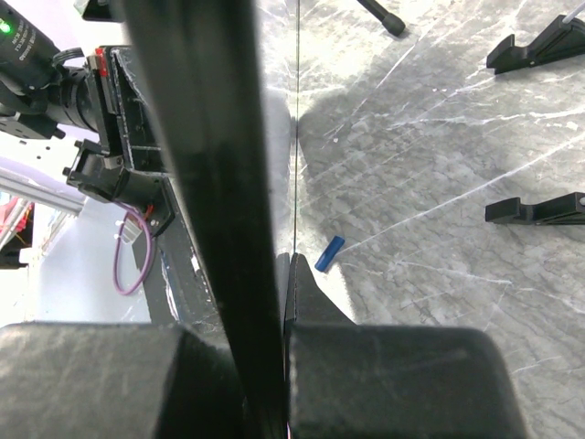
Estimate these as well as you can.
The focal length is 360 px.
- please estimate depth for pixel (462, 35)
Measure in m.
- approximately 0.372 m
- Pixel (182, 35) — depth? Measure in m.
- approximately 0.041 m
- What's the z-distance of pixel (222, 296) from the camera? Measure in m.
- approximately 0.060 m
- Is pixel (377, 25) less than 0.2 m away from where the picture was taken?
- no
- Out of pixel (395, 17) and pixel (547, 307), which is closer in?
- pixel (547, 307)
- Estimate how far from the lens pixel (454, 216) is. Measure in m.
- approximately 0.312 m
